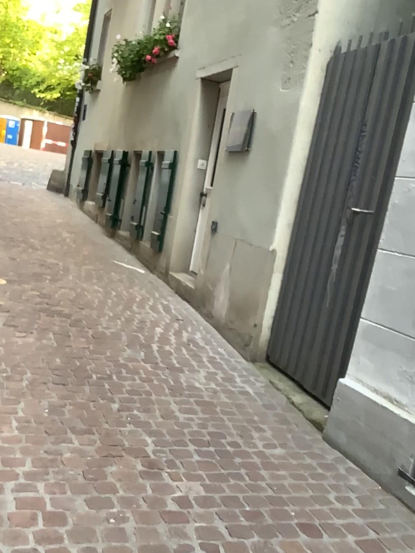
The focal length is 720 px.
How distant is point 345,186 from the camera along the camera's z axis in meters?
4.14

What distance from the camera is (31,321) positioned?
4660 millimetres

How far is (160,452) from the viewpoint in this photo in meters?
3.10

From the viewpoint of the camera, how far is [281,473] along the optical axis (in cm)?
312

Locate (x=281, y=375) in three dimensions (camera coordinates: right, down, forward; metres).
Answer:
(0.47, 0.63, 4.56)

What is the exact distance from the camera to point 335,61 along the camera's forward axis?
4.45m

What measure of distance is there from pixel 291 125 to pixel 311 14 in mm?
731

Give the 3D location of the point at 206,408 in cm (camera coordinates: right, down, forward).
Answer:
(0, 69, 376)

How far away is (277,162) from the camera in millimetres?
4806

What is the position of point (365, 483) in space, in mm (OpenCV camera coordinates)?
(696, 910, 3151)

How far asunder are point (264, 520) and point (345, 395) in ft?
3.43

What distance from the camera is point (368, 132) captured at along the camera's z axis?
13.1 feet

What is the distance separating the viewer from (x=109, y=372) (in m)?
4.03

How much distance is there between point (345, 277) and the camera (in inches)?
156
